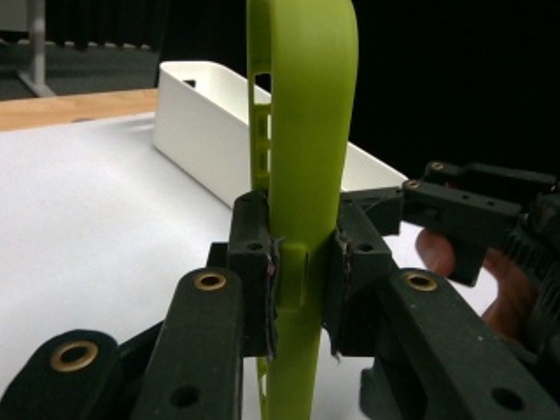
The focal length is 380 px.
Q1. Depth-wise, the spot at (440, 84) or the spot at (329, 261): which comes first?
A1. the spot at (329, 261)

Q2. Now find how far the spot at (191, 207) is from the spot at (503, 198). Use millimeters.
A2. around 270 millimeters

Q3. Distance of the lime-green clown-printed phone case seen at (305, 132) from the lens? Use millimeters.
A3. around 73 millimeters

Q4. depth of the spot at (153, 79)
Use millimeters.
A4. around 2185 millimeters

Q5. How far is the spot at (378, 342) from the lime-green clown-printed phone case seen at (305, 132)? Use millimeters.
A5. around 46 millimeters

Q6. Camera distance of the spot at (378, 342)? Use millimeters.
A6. around 80 millimeters

